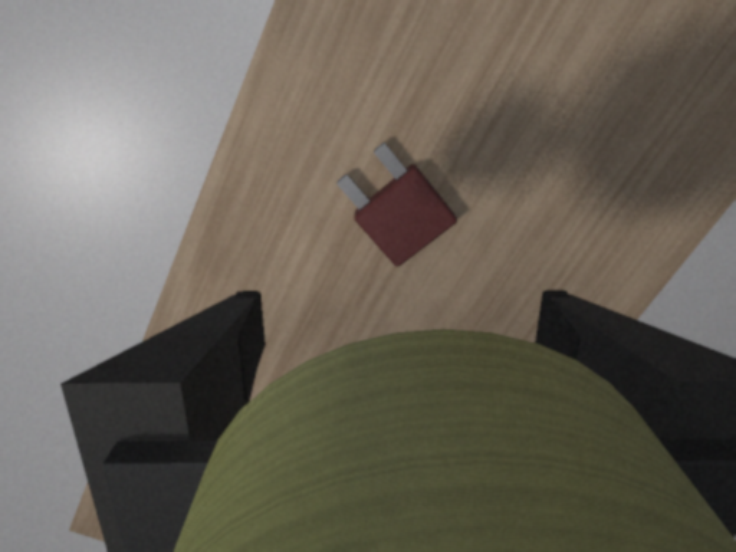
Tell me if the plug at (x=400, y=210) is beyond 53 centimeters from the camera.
no
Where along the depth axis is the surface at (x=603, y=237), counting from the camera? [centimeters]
The camera is 25.7 centimeters from the surface at (x=603, y=237).
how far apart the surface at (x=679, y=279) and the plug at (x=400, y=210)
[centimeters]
It comes to 15.3 centimeters.
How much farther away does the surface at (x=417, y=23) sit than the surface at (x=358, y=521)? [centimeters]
By about 17.6 centimeters.
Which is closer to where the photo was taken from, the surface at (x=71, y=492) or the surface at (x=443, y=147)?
The surface at (x=443, y=147), it seems.
